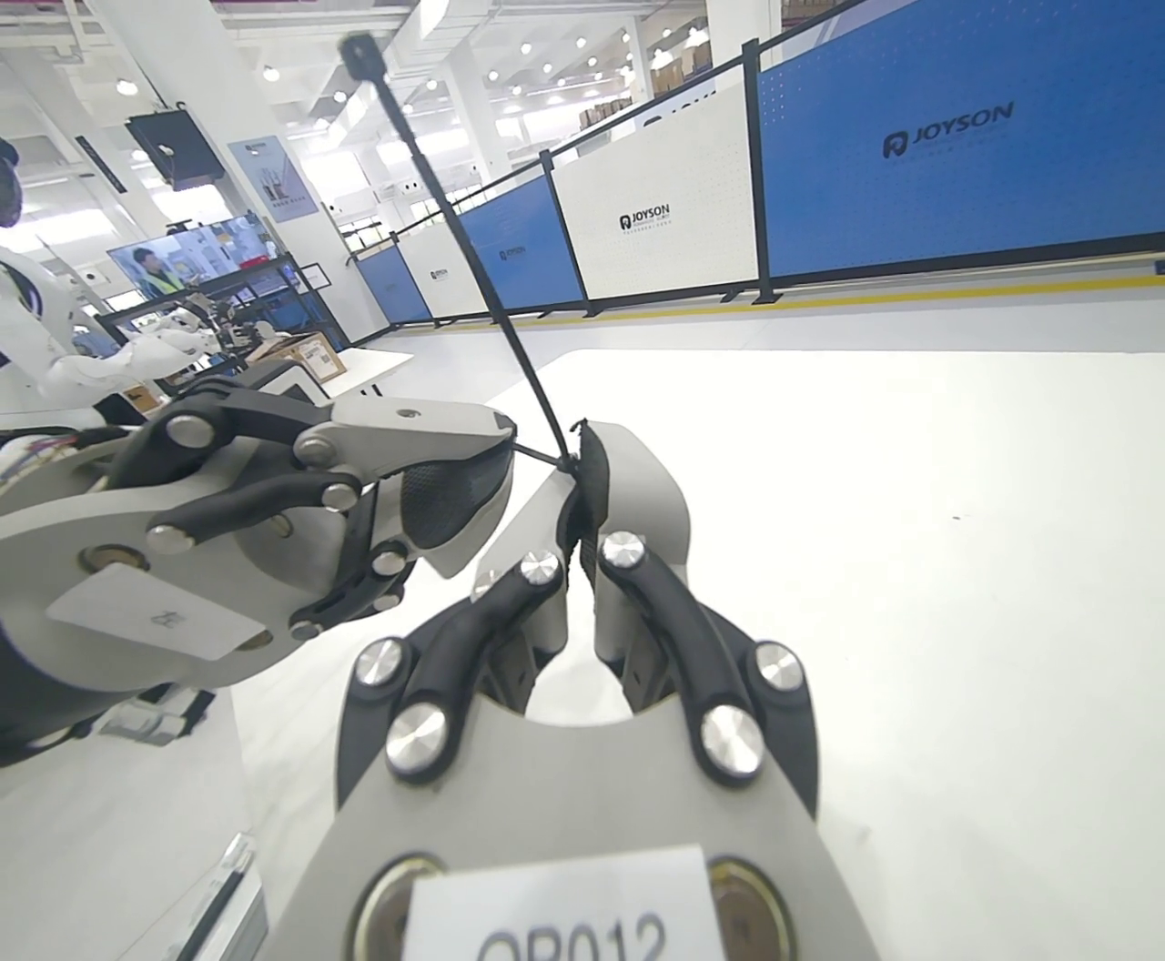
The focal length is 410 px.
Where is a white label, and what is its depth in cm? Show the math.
Pixel: (644, 905)
Endpoints: (410, 903), (712, 903)
Size in pixels = 712 − 410 = 302 px
Physical size ≈ 3.2 cm
Depth = focal length × physical size / size in pixels = 410 × 3.2 / 302 = 4.3 cm
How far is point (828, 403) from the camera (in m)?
0.363
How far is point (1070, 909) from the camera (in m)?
0.125
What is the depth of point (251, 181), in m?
2.983
